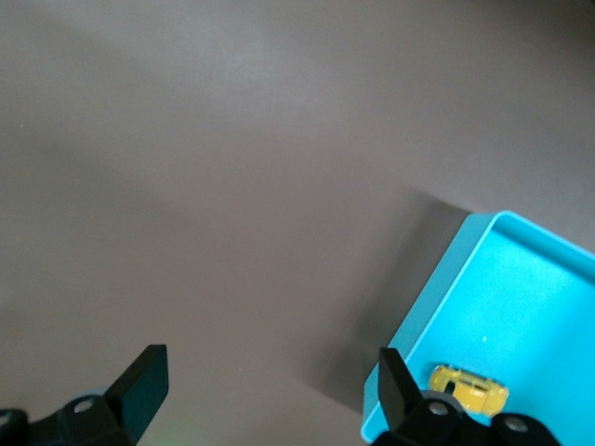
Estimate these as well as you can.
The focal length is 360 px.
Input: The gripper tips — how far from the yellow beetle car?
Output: 17.2 in
